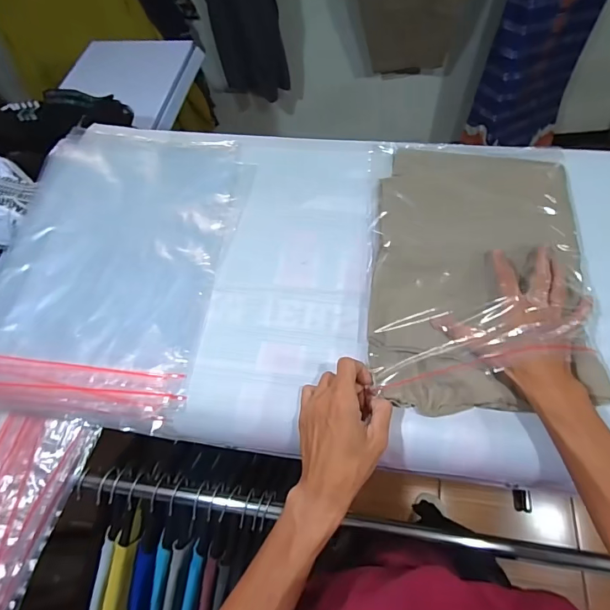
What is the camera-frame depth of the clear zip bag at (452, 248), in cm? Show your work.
Edges: (404, 148), (405, 389)
Actual size across the line of sight ≈ 32.2 cm
Apparent size = √((405 − 404)² + (389 − 148)²) = 241 px
Focal length ≈ 410 px
Distance = focal length × actual size ÷ apparent size = 410 × 32.2 ÷ 241 = 54.8 cm
